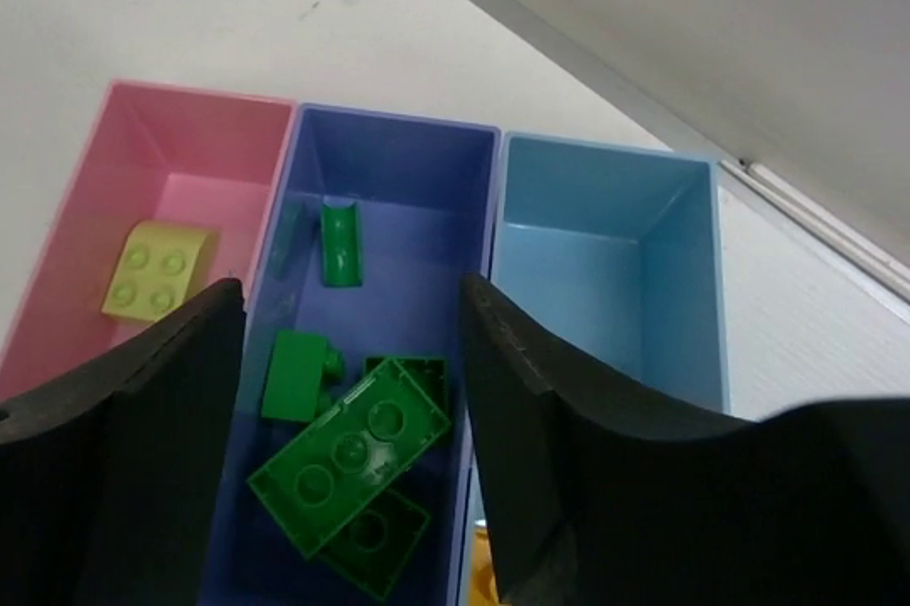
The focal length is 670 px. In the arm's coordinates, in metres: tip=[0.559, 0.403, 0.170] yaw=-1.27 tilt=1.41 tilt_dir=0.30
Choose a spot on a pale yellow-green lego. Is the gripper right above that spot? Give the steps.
Pale yellow-green lego: at (165, 260)
Going straight down, the gripper lands at: (357, 397)
Gap right in the picture ~ -0.079 m
Gap up in the picture ~ 0.060 m
Picture right, in the arm's axes = (cos(yaw), sin(yaw)) = (cos(-1.27), sin(-1.27)) = (0.296, -0.955)
Picture up, in the arm's axes = (-sin(yaw), cos(yaw)) = (0.955, 0.296)
Move = gap right * picture right + gap up * picture up = -0.079 * (0.296, -0.955) + 0.060 * (0.955, 0.296) = (0.034, 0.093) m
Target = tip + move = (0.559, 0.403) + (0.034, 0.093) = (0.593, 0.496) m
Length of the move = sqrt(0.034**2 + 0.093**2) = 0.099 m
Lined up (within 0.02 m)? 0.099 >= 0.02, so no
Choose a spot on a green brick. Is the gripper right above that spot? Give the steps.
Green brick: at (346, 458)
Going straight down, the gripper lands at: (357, 397)
Gap right in the picture ~ -0.004 m
Gap up in the picture ~ -0.020 m
Picture right, in the arm's axes = (cos(yaw), sin(yaw)) = (cos(-1.27), sin(-1.27)) = (0.296, -0.955)
Picture up, in the arm's axes = (-sin(yaw), cos(yaw)) = (0.955, 0.296)
Move = gap right * picture right + gap up * picture up = -0.004 * (0.296, -0.955) + (-0.020) * (0.955, 0.296) = (-0.020, -0.002) m
Target = tip + move = (0.559, 0.403) + (-0.020, -0.002) = (0.539, 0.401) m
Length of the move = sqrt((-0.020)**2 + (-0.002)**2) = 0.02010 m
Lined up (within 0.02 m)? 0.02010 >= 0.02, so no
